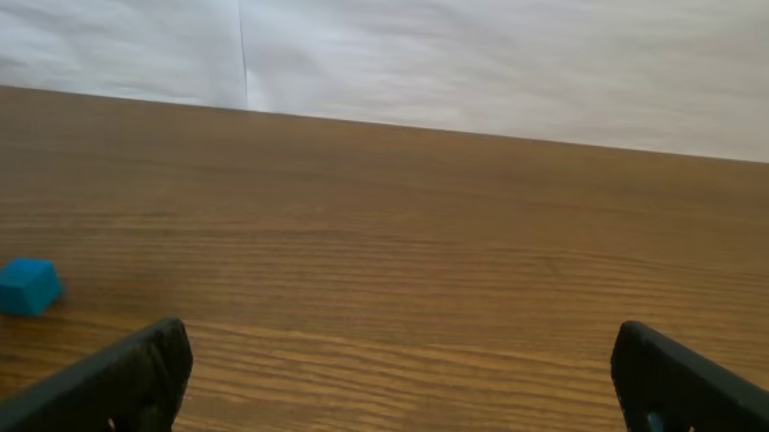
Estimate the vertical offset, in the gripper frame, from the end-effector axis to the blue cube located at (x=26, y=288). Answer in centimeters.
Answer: It's 11.9 cm down in the gripper's frame.
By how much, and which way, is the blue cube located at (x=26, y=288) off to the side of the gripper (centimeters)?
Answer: I'd say 25.1 cm left.
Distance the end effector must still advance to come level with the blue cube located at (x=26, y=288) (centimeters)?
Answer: Approximately 14.8 cm.
